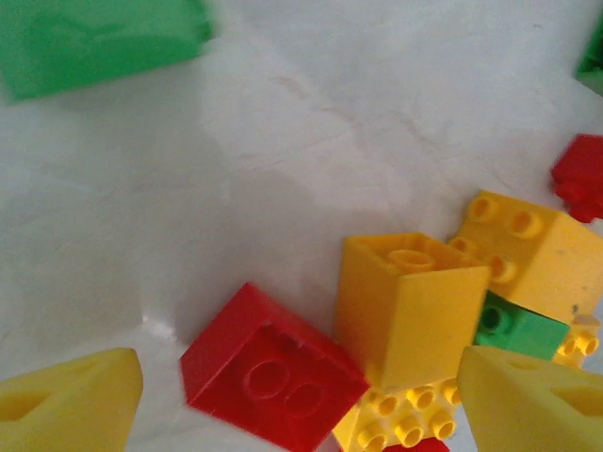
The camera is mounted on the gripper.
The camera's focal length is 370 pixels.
Query: what's the in-plane offset to the yellow brick at pixel [411, 296] from the tool tip's line
Result: right by 30 mm, then up by 13 mm
Query: How close are the fingertips to the green face brick at pixel [510, 327], distance-wise?
Result: roughly 78 mm
Query: Give me the depth of the yellow brick at pixel [411, 296].
Result: roughly 98 mm
